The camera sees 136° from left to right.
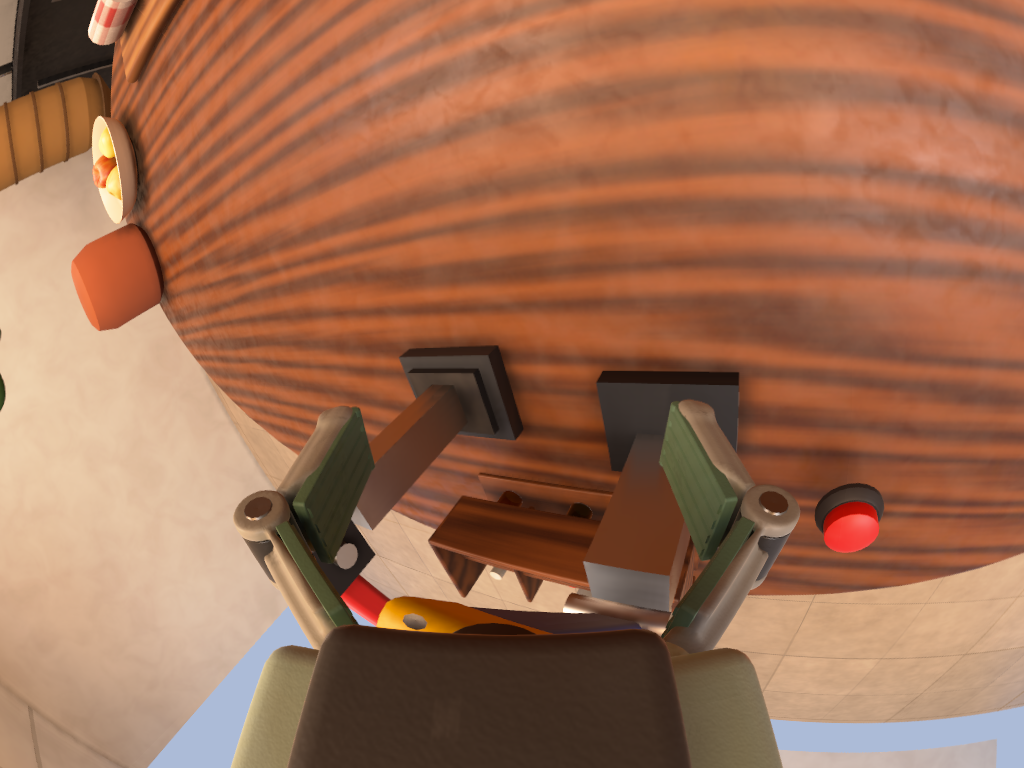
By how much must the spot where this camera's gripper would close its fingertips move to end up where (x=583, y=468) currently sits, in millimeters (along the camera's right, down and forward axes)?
(82, 82, 359)

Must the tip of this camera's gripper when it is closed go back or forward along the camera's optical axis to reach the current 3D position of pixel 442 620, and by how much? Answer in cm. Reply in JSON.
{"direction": "back", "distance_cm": 2.1}

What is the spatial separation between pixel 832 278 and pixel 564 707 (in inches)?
13.91

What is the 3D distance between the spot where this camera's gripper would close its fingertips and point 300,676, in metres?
0.099

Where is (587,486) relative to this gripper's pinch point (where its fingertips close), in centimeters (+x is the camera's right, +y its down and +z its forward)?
(9.0, 10.8, 37.2)

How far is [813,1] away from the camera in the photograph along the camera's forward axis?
15.7 cm

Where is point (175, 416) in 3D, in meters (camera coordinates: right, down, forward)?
(-2.934, 0.283, 2.973)

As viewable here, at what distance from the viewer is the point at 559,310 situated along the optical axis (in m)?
0.396

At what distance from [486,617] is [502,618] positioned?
0.011 metres

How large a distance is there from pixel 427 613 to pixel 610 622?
145 millimetres

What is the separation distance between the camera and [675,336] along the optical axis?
0.355 metres

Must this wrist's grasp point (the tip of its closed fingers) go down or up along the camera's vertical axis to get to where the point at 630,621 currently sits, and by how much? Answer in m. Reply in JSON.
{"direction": "down", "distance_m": 0.142}

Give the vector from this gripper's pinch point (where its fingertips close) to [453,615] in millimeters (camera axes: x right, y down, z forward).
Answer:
(-19, 54, -17)

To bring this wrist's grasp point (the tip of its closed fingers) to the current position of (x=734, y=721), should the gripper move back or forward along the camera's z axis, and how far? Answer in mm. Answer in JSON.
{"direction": "back", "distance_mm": 98}

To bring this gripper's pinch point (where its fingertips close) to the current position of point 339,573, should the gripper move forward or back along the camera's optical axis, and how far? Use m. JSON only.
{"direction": "forward", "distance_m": 0.174}

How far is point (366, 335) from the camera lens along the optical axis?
0.547 meters

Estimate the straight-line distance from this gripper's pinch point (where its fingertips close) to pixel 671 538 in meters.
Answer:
0.213

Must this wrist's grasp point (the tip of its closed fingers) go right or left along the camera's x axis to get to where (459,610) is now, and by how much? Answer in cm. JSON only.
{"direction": "left", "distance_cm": 1.8}

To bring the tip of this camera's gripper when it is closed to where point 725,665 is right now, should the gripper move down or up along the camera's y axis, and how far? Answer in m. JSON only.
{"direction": "down", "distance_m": 0.022}

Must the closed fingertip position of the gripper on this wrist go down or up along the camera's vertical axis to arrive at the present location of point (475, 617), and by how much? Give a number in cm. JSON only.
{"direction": "down", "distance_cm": 5.8}
